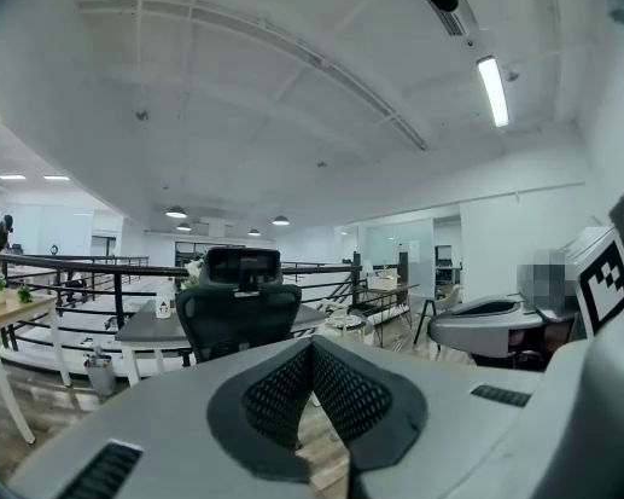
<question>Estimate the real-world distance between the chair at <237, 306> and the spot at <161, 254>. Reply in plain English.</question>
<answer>Straight line: 6.17 m.</answer>
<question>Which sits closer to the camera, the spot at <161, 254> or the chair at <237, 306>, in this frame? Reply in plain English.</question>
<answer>It looks like the chair at <237, 306> is nearer.</answer>
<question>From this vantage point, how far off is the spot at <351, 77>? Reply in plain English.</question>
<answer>That's 1.70 m.</answer>
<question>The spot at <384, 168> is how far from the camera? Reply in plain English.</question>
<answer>I'd say 3.71 m.</answer>
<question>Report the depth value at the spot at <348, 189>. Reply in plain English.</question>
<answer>About 4.40 m.</answer>
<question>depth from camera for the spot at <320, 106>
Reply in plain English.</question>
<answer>2.46 m from the camera.</answer>
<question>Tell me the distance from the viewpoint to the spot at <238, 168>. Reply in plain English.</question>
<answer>4.00 m.</answer>
